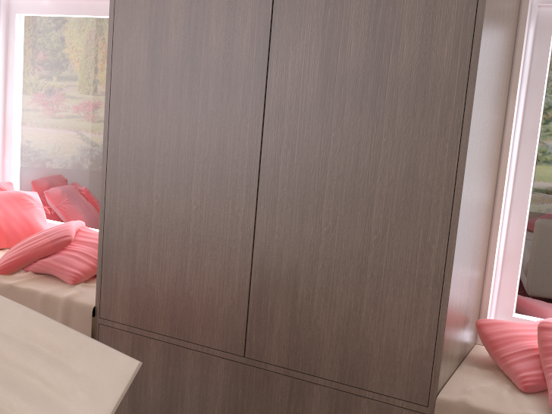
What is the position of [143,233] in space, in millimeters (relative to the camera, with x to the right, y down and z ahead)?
(-505, 103, 2595)

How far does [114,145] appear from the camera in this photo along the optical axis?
8.61 feet

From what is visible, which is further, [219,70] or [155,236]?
[155,236]

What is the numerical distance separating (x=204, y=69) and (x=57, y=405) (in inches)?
48.9

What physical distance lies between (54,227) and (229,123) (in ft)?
4.19

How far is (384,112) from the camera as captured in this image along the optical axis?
6.90 feet

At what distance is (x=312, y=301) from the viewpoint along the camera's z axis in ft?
7.48

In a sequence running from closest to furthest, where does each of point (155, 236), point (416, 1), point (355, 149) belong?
point (416, 1) < point (355, 149) < point (155, 236)

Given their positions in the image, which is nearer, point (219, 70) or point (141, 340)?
point (219, 70)

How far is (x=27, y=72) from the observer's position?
380 centimetres

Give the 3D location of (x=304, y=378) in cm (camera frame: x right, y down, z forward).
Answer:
(10, 59, 232)

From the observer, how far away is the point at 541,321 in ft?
7.57

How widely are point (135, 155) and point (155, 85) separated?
0.28 metres

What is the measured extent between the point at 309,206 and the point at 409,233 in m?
0.35

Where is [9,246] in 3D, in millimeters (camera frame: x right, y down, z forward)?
(-1372, 206, 3526)

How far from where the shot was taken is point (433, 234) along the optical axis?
206 centimetres

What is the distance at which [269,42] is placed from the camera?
228cm

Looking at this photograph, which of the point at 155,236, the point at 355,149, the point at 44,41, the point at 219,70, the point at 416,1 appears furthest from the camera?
the point at 44,41

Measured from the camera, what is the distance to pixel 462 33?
1970mm

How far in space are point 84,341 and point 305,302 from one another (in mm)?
819

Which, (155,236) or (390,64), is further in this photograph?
(155,236)

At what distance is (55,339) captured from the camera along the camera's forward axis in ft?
5.85

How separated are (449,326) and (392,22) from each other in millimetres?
971
